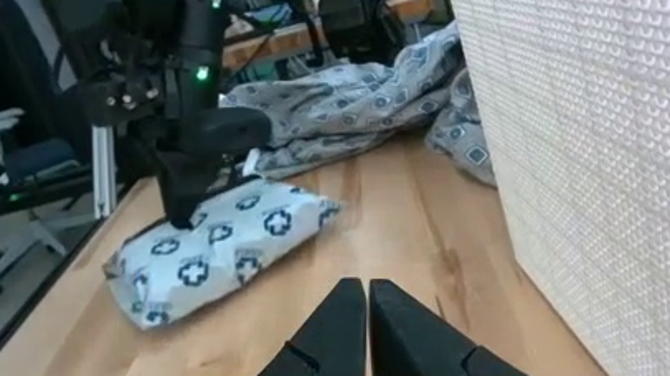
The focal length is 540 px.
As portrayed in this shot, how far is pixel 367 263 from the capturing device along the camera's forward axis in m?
0.41

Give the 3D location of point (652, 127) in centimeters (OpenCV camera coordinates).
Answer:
(9.3, -1.8, 16.0)

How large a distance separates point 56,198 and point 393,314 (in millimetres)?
823

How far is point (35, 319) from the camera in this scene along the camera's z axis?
1.552 feet

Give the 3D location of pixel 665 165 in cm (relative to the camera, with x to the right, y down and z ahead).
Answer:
(9.8, -0.6, 16.0)

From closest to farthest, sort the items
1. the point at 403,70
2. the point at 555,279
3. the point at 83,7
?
the point at 555,279
the point at 83,7
the point at 403,70

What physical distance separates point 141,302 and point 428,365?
0.38 m

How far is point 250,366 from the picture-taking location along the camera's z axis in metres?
0.34

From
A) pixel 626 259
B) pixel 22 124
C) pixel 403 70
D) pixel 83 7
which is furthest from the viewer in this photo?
pixel 22 124

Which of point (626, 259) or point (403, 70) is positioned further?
point (403, 70)

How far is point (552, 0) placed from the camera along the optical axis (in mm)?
191

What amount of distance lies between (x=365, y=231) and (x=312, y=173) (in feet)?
0.53

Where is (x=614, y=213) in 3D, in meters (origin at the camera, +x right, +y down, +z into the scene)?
(0.105, 0.010, 0.202)

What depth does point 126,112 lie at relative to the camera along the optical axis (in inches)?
15.77

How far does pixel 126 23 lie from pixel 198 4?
0.06 meters

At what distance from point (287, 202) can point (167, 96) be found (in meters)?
0.13

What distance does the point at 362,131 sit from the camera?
0.60m

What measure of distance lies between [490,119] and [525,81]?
2.67 inches

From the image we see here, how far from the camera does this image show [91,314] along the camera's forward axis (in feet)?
1.49

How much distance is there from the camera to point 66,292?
19.91 inches

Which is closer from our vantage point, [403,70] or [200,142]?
[200,142]

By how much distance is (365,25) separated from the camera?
0.66 meters

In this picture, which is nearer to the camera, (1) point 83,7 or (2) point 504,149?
(2) point 504,149
